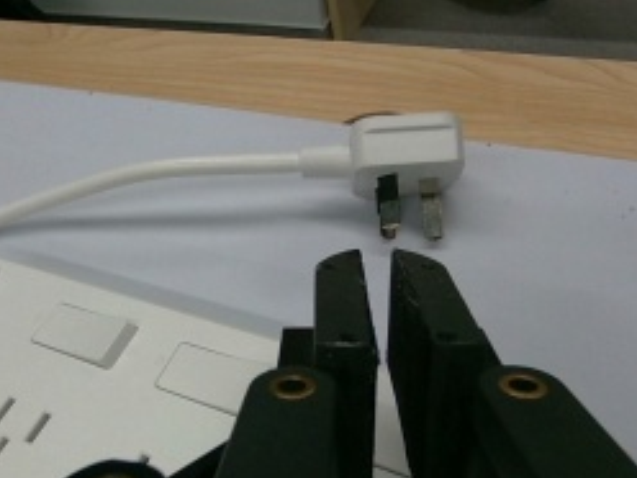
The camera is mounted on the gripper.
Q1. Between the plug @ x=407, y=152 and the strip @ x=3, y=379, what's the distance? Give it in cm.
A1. 13.2 centimetres

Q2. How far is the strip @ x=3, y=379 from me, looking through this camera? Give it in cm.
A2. 14.9 centimetres

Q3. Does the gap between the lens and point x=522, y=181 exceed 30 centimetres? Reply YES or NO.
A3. NO

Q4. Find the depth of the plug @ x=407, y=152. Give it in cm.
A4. 17.5 centimetres

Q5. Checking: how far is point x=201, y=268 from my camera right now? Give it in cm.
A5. 19.9 centimetres

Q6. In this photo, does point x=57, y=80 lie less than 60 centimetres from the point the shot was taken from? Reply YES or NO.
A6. YES

